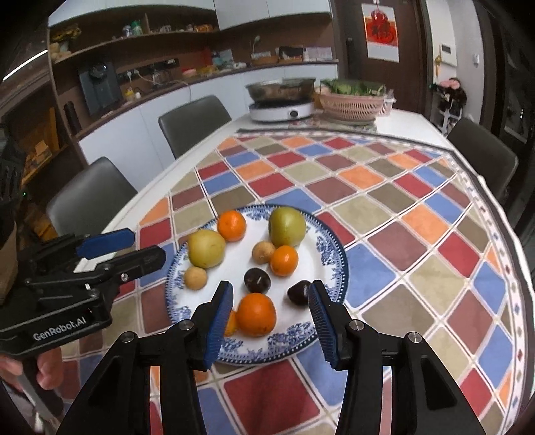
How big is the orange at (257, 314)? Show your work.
Physical size ≈ 3.4 cm
Edges: (236, 314), (276, 314)
Size in pixels = 276 - 236 = 40 px
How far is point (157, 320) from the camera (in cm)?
20.7
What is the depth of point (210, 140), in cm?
62.8
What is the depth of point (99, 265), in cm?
8.7
